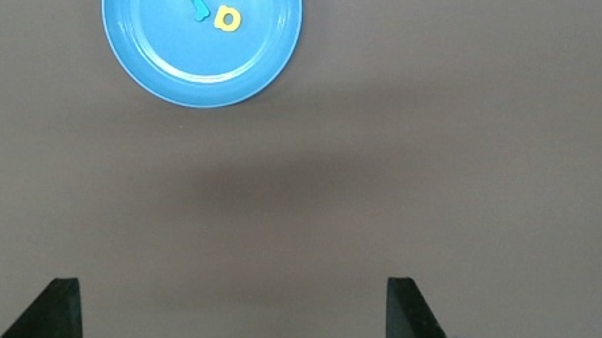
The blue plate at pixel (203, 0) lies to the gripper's left.
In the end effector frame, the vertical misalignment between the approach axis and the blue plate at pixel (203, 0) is 5 inches up.
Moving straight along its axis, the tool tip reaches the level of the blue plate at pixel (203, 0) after 15 inches.
